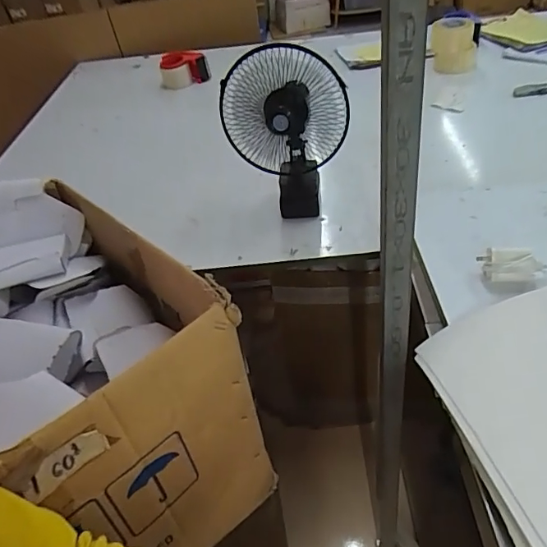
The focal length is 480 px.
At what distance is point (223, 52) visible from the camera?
1.539 m

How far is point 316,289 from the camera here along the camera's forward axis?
1.121 meters

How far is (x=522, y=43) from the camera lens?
1237 millimetres

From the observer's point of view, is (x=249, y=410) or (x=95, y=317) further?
(x=95, y=317)

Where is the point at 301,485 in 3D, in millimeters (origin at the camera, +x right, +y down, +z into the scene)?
(76, 569, 1297)

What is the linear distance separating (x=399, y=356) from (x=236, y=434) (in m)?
0.224

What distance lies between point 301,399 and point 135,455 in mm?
1124

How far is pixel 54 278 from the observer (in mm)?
623

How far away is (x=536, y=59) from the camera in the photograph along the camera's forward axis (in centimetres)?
118.6

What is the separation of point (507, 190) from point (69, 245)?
2.355 feet

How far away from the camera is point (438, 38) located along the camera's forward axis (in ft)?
3.827

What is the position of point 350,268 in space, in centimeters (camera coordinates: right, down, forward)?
(17.2, -1.2, 106.0)

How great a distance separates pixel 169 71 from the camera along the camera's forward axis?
152.1 centimetres

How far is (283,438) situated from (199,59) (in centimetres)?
114.2

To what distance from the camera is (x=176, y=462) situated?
452mm

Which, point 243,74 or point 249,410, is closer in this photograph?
point 249,410

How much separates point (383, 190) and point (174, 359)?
0.245m

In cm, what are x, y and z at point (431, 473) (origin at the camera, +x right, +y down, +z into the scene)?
(39.7, 50.0, 119.0)

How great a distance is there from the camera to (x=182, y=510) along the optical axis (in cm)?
47.4

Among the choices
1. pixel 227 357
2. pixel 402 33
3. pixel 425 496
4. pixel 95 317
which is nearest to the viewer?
pixel 402 33

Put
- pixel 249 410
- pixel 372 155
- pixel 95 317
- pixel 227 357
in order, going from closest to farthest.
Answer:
pixel 227 357
pixel 249 410
pixel 95 317
pixel 372 155

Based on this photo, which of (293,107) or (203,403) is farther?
(293,107)

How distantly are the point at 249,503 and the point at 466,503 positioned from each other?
82.2cm
